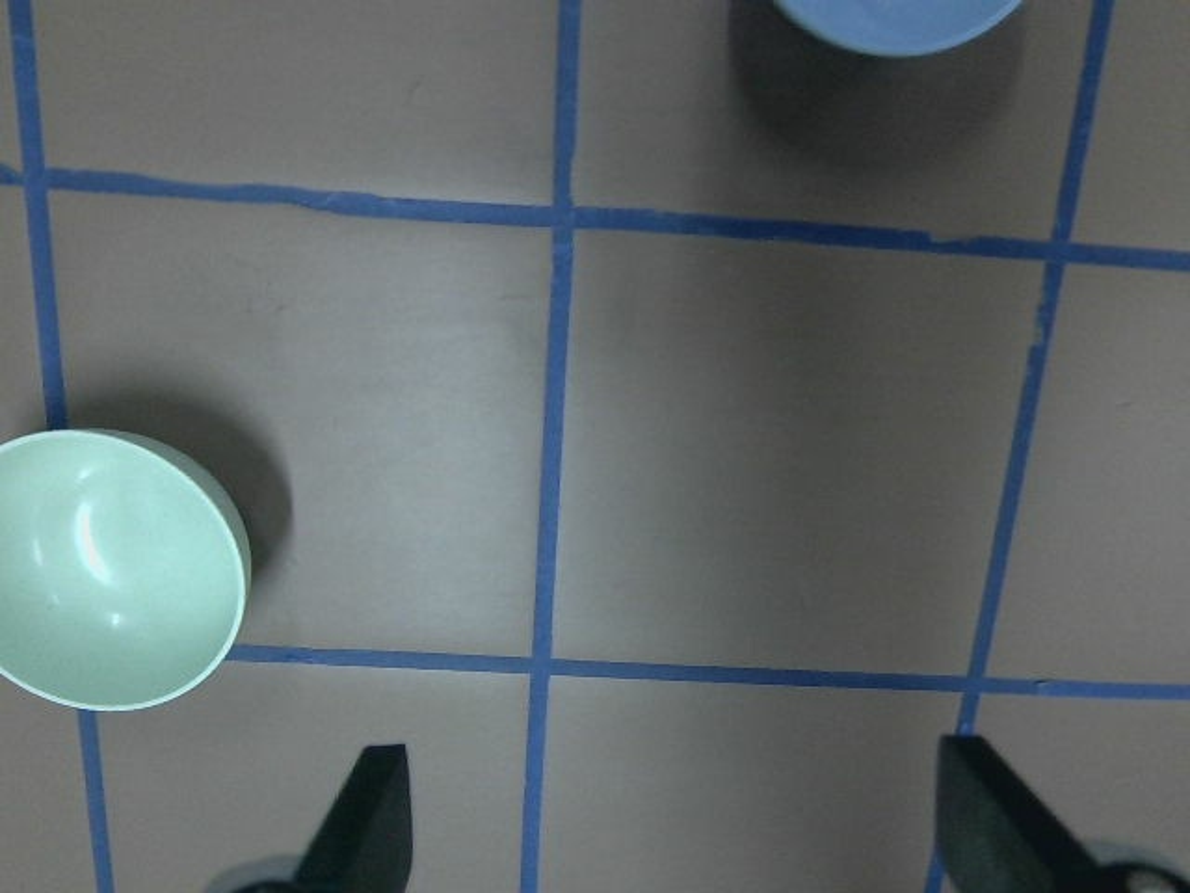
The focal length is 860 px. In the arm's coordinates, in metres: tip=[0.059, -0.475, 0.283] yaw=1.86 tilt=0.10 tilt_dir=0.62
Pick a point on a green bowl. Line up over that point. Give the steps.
Green bowl: at (125, 562)
Where the gripper would land: (609, 447)
Error right in the image ≈ -0.243 m
Error up in the image ≈ -0.049 m
Image right, in the arm's axes = (cos(yaw), sin(yaw)) = (cos(1.86), sin(1.86)) = (-0.285, 0.958)
Image up, in the arm's axes = (-sin(yaw), cos(yaw)) = (-0.958, -0.285)
Move = error right × image right + error up × image up = -0.243 × (-0.285, 0.958) + (-0.049) × (-0.958, -0.285) = (0.116, -0.219) m
Goal = tip + move = (0.059, -0.475) + (0.116, -0.219) = (0.175, -0.694) m
Length of the move = √(0.116² + (-0.219)²) = 0.248 m
Lined up to begin with (within 0.02 m)? 0.248 ≥ 0.02, so no
